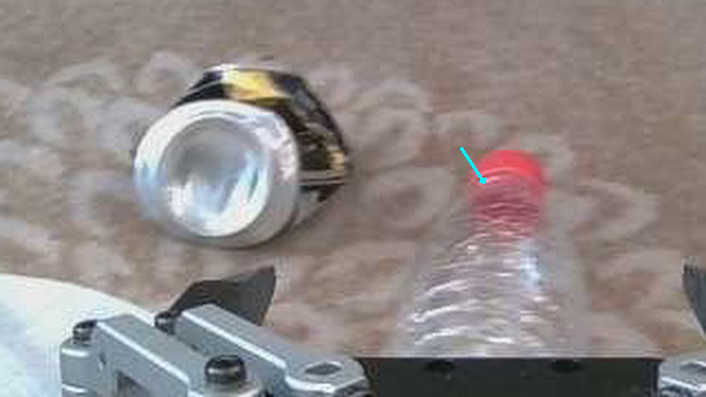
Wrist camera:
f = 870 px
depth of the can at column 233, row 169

Around 34.7 centimeters.

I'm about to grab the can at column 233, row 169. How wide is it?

Around 8.9 centimeters.

